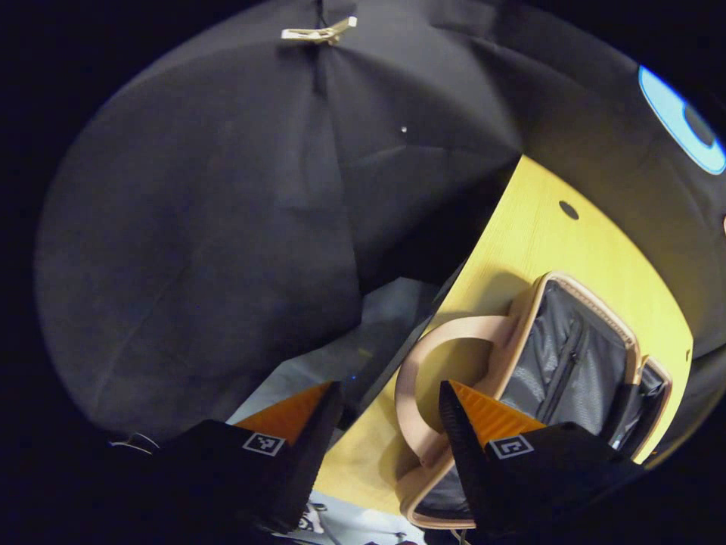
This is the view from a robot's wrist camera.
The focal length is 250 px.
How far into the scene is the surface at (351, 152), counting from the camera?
36.1 centimeters
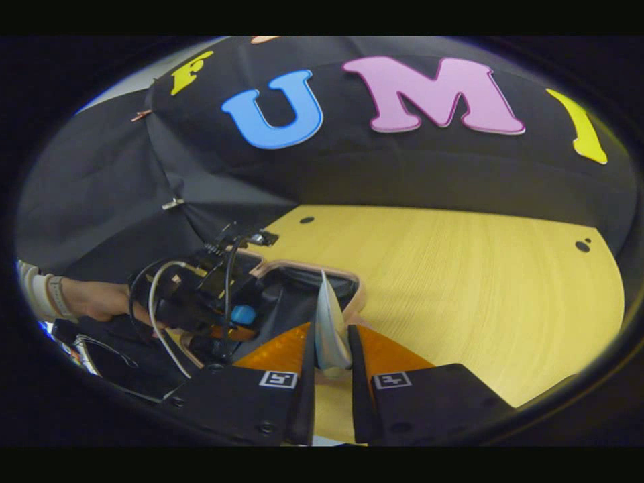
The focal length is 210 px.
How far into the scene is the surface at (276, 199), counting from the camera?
76.3 centimeters
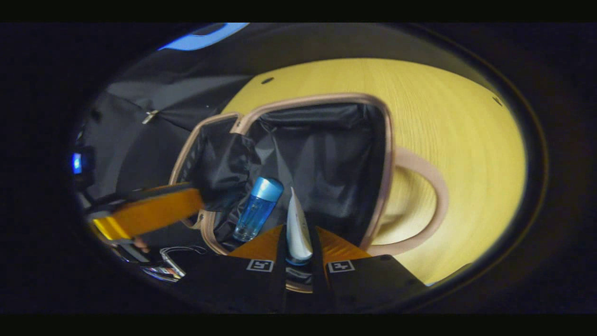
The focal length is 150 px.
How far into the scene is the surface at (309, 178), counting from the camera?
21.1 centimeters
